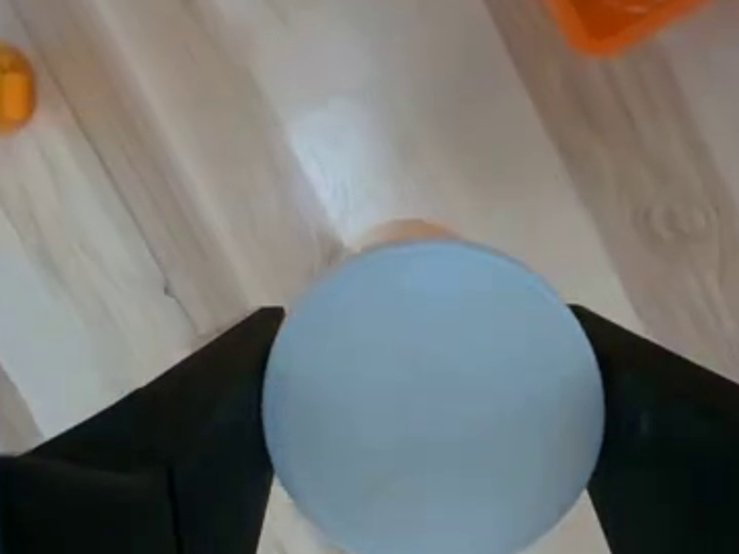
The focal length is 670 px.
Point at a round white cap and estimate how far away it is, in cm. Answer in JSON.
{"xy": [432, 403], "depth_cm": 8.7}
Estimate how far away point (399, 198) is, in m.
0.25
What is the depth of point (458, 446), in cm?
8.7
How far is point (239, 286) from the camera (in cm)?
27.4
